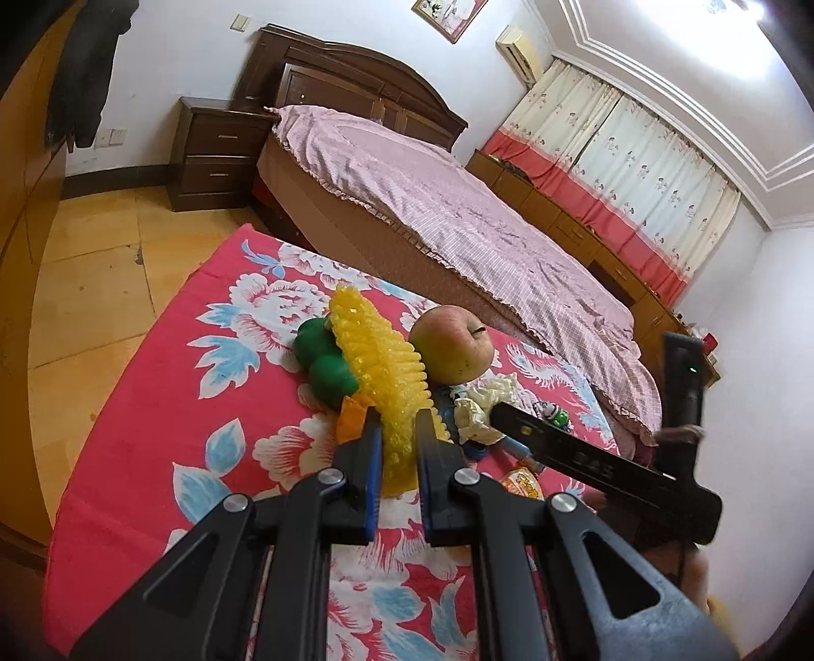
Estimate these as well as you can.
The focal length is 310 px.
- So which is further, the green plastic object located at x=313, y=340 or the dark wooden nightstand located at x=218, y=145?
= dark wooden nightstand
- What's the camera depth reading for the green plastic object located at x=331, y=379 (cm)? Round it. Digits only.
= 20
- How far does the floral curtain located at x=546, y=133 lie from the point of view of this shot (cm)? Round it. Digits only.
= 258
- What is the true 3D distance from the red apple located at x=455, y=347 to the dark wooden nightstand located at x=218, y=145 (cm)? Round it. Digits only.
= 142
